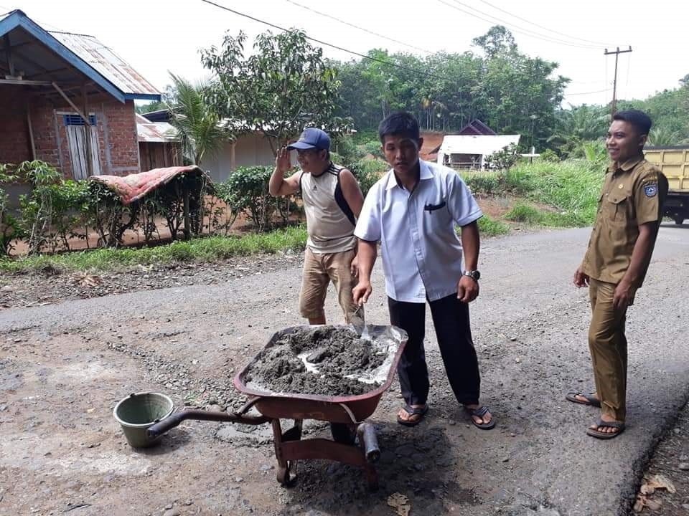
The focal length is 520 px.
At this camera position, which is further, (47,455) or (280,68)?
(280,68)

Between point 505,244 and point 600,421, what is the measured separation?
7.73 m

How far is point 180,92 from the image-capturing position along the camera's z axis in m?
15.7

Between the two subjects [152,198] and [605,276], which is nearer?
[605,276]

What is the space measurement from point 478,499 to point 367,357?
892 mm

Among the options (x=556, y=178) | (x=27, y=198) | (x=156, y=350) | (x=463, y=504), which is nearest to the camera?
(x=463, y=504)

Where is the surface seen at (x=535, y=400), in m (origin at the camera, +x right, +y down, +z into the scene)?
(1.33, 1.00, 3.61)

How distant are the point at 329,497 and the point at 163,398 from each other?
1299 mm

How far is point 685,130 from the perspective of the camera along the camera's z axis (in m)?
37.2

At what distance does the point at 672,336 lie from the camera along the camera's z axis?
16.1 feet

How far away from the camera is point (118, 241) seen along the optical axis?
8344mm

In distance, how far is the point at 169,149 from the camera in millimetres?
17922

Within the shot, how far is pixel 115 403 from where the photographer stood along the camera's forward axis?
3596mm

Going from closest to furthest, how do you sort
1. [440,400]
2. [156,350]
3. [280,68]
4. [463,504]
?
[463,504]
[440,400]
[156,350]
[280,68]

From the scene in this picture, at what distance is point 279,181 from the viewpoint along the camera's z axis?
13.2 feet

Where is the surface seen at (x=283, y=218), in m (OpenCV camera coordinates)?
(-1.28, -0.83, 10.71)

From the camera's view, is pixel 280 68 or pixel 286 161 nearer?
pixel 286 161

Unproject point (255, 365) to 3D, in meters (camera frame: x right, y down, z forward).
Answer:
(-0.46, 0.55, 2.63)

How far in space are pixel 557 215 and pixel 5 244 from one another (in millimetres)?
13663

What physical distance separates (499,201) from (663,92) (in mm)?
51896

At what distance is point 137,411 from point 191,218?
645 centimetres

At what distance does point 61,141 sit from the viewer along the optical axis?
1154 cm

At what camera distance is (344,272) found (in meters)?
3.66
